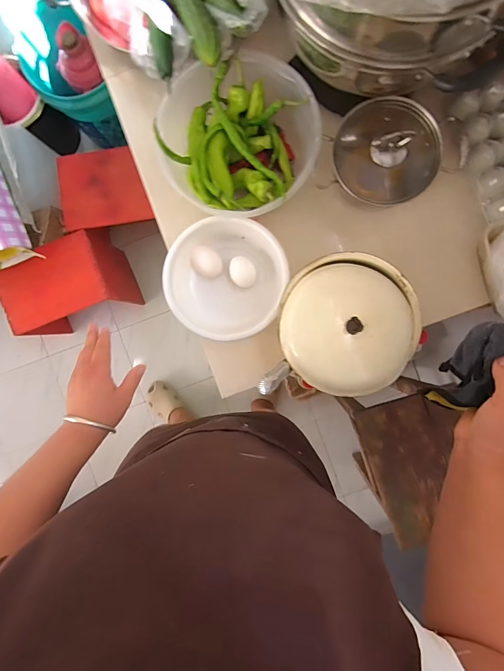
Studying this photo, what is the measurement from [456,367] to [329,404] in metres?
0.946

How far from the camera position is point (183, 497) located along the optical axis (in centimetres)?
28.1

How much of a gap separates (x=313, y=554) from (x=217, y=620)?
2.94 inches

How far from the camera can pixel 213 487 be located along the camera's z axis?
0.297 metres

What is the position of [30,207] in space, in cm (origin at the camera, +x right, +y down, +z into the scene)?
(-66.6, -38.7, 103.8)

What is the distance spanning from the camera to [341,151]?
578 mm

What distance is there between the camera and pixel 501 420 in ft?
1.062

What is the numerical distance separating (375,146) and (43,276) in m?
0.969

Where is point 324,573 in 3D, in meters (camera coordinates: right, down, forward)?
(0.046, 0.151, 0.219)

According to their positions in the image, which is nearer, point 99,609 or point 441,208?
point 99,609

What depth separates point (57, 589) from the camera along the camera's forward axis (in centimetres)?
20.7

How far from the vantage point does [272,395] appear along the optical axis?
1.318 m

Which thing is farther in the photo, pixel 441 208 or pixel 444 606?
pixel 441 208

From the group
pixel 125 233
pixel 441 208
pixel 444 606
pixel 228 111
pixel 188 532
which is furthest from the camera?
pixel 125 233

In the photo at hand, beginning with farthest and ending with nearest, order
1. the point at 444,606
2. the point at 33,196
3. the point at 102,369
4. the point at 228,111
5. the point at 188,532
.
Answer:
1. the point at 33,196
2. the point at 228,111
3. the point at 102,369
4. the point at 444,606
5. the point at 188,532

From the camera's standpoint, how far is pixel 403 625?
0.196 metres

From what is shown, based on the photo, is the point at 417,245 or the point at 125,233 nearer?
the point at 417,245

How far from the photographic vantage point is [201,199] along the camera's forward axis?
21.84 inches

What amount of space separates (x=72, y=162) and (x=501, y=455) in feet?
3.993

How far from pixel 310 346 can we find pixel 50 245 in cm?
90.4

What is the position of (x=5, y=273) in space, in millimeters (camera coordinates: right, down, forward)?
(-723, -183, 1011)

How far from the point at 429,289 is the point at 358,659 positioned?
22.32 inches

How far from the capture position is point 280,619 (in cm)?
19.1
